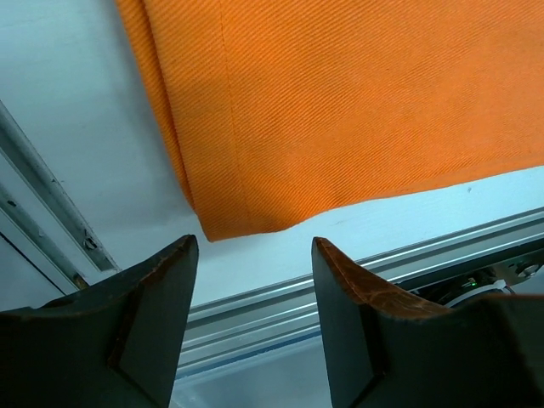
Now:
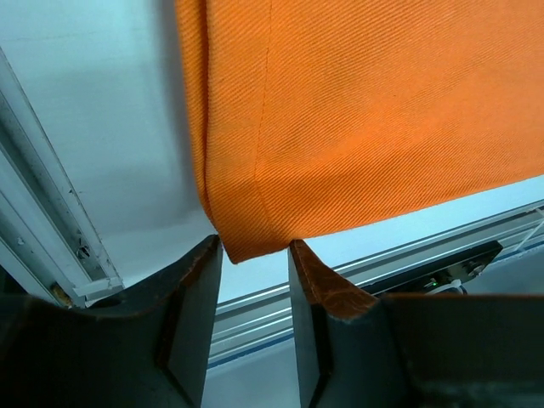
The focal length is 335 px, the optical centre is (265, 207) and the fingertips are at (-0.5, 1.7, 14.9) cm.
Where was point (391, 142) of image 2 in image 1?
[393, 122]
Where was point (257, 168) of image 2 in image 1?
[240, 158]
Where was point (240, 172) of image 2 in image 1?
[222, 162]
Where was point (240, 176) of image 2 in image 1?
[223, 167]
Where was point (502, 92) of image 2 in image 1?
[530, 56]
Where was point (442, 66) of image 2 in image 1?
[442, 32]
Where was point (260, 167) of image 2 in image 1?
[243, 157]
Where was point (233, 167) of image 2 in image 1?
[212, 156]
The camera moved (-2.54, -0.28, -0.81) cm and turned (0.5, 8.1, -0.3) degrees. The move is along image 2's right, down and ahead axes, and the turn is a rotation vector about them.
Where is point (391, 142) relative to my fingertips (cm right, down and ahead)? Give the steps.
Same point in image 1: (393, 122)
Lens distortion: small
Without the rotation = (393, 122) rotated by (-0.5, -8.1, 0.3) degrees = (341, 129)
Parallax in x = 341 - 391 = -50 px
Pixels from centre = 341 - 265 = 76 px
Depth = (focal length · move right - pixels from centre · move ahead) / parallax = (335 · (-2.54) - 76 · (-0.81)) / (-50) = (-850.9 - (-61.56)) / (-50) = -789.34 / (-50) = 15.8 cm
Right of the camera = (x - centre x) · depth / focal length = (391 - 265) · 15.8 / 335 = 5.9 cm
Down from the camera = (y - centre y) · depth / focal length = (142 - 207) · 15.8 / 335 = -3.1 cm
From the fingertips = (right, down, depth) - fingertips = (5.9, -3.1, 15.8) - (-0.5, 1.7, 14.9) = (6.4, -4.8, 0.9) cm
If I closed now, would that point be between the fingertips? no
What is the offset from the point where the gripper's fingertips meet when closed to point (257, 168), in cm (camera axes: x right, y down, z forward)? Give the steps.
Same point in image 1: (240, 158)
Lens distortion: small
Without the rotation = (240, 158) rotated by (-0.5, -8.1, 0.3) degrees = (192, 160)
Parallax in x = 192 - 257 = -65 px
Pixels from centre = 192 - 265 = -73 px
Depth = (focal length · move right - pixels from centre · move ahead) / parallax = (335 · (-2.54) - (-73) · (-0.81)) / (-65) = (-850.9 - 59.13) / (-65) = -910.03 / (-65) = 14.0 cm
Right of the camera = (x - centre x) · depth / focal length = (257 - 265) · 14.0 / 335 = -0.3 cm
Down from the camera = (y - centre y) · depth / focal length = (168 - 207) · 14.0 / 335 = -1.6 cm
From the fingertips = (right, down, depth) - fingertips = (-0.3, -1.6, 14.0) - (-0.5, 1.7, 14.9) = (0.2, -3.3, -0.9) cm
If I closed now, would that point be between the fingertips? no
